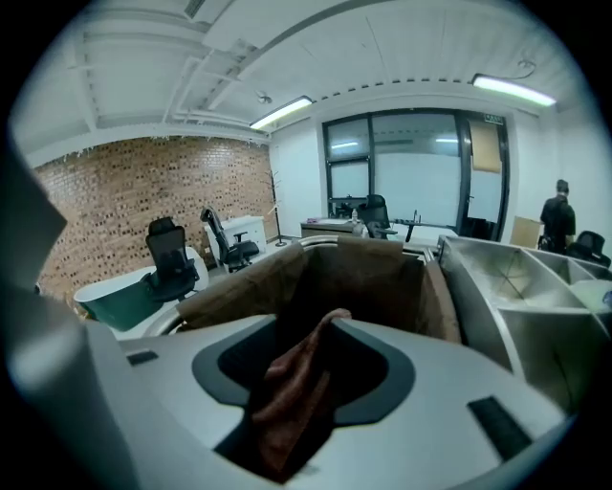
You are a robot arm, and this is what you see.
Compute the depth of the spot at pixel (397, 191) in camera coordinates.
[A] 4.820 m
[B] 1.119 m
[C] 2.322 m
[C] 2.322 m
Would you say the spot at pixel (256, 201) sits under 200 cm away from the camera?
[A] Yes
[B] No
[B] No
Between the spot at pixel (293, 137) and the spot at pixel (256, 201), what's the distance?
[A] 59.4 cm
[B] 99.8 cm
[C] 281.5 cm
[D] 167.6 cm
[D] 167.6 cm
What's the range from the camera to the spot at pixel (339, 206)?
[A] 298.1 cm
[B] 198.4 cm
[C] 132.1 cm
[A] 298.1 cm
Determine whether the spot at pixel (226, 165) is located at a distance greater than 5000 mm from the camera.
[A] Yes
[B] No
[B] No
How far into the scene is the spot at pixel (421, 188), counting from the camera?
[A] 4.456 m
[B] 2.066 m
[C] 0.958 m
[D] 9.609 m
[B] 2.066 m
